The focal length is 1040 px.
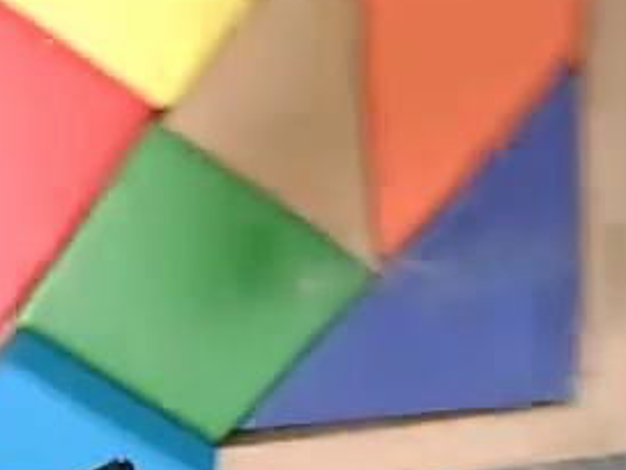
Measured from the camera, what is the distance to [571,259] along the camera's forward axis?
0.521 ft

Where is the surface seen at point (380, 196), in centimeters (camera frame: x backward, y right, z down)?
(-15.1, 0.9, -0.5)

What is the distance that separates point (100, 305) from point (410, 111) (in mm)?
53

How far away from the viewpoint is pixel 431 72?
144mm

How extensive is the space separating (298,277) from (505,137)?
35 mm

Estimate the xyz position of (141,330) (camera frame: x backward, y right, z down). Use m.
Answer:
(-0.157, -0.026, 0.014)

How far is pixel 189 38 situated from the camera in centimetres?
13.7

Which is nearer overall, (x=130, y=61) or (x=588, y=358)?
(x=130, y=61)

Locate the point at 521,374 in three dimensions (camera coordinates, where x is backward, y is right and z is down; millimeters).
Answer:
(-166, 32, 22)

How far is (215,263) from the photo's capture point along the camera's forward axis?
153 millimetres

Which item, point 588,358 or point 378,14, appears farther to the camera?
point 588,358

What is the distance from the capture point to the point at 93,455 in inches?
6.38

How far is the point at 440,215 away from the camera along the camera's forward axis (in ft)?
0.503

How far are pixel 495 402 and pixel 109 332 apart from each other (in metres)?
0.062

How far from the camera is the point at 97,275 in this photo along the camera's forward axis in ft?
0.498

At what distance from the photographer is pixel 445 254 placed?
15.6 cm

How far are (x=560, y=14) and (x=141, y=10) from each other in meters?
0.054

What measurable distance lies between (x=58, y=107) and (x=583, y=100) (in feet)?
0.232

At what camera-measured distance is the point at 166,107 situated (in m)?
0.141

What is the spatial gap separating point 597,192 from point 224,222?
5.3 centimetres
